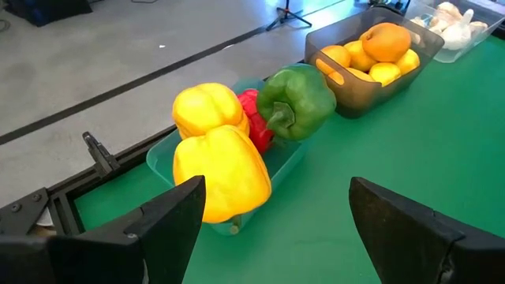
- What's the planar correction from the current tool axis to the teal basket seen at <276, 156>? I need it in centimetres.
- It's 1.9 centimetres right and 8.0 centimetres down.
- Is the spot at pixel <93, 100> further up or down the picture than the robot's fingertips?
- In the picture, the spot at pixel <93, 100> appears further up.
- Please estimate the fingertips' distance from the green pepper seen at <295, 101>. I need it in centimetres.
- 15.4 centimetres in a straight line.
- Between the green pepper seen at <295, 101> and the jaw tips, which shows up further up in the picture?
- In the picture, the green pepper seen at <295, 101> appears further up.
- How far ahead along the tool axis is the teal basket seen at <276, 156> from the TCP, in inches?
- Close to 8.9 inches.
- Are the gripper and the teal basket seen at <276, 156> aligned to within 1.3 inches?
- No
